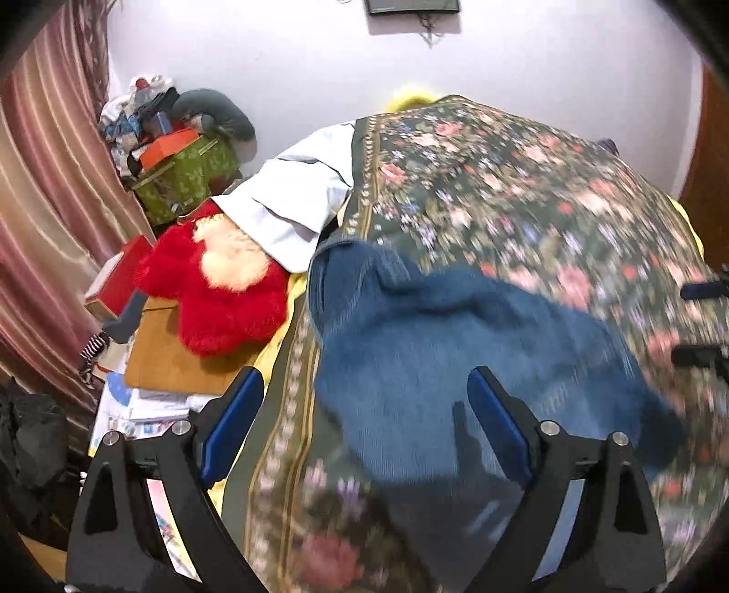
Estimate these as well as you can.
depth from camera for the jeans at (455, 346)
In cm, please. Digits only.
Answer:
17.0
I need to know if the red plush toy at (218, 283) is closer than 20 cm to the camera.
Answer:
Nope
Camera-to-pixel (372, 534) range (cm)? Digits only.
Answer:
14.6
For this image, is the camera closer to pixel (197, 378) or not, when compared with the green box at (187, 178)?
Answer:
Yep
what is distance of the white cloth at (296, 205) to the camera
In cm, please. Digits only.
Answer:
43.8
